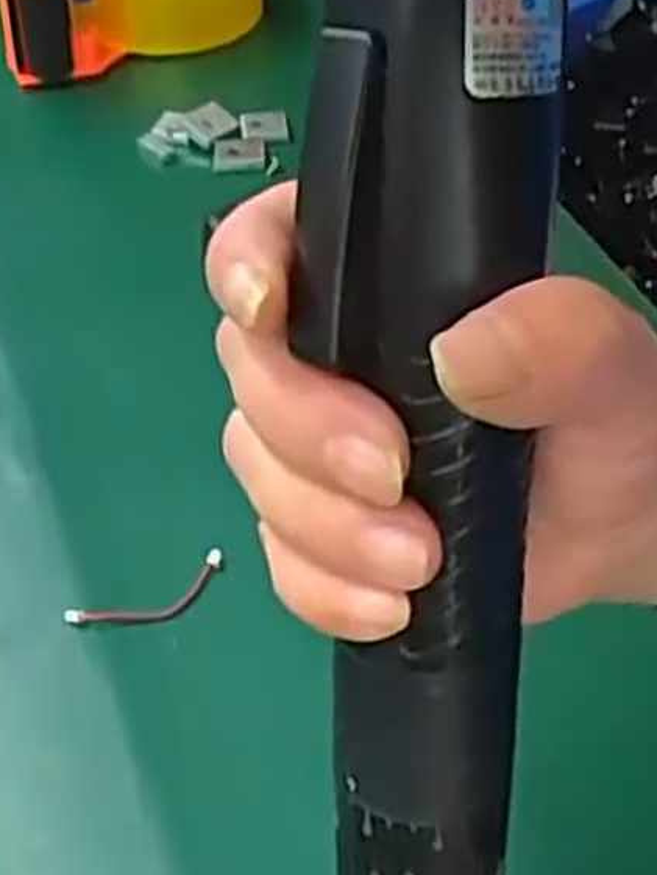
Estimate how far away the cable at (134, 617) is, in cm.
39.1
